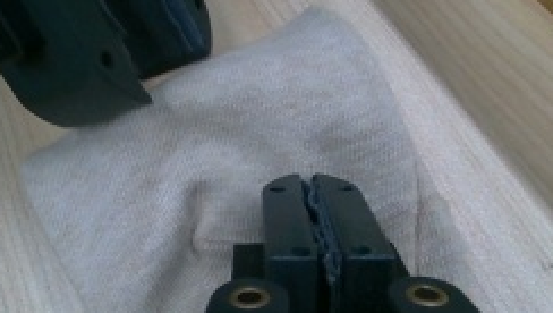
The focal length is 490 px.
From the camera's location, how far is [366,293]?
67 mm

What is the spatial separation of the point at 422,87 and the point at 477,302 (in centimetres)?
6.1

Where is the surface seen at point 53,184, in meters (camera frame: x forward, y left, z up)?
(0.108, 0.050, -0.006)

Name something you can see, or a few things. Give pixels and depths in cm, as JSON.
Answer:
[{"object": "small beige cloth", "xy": [239, 171], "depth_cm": 10.4}]

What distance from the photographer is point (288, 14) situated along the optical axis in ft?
0.51

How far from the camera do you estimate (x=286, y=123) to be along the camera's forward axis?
0.11 meters

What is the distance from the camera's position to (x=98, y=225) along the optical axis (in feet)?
0.34

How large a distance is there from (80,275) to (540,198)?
112mm

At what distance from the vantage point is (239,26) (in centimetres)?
15.5

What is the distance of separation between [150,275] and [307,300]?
0.137 feet

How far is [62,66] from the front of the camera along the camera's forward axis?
0.285 feet

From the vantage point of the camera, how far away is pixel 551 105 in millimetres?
139

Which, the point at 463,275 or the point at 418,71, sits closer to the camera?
the point at 463,275

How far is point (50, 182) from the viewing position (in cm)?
10.8

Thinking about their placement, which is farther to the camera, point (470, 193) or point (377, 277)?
point (470, 193)

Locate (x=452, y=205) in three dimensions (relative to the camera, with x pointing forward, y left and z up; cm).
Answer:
(12.5, -4.4, -1.2)

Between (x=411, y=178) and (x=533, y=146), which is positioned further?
(x=533, y=146)

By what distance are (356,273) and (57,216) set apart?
2.80 inches
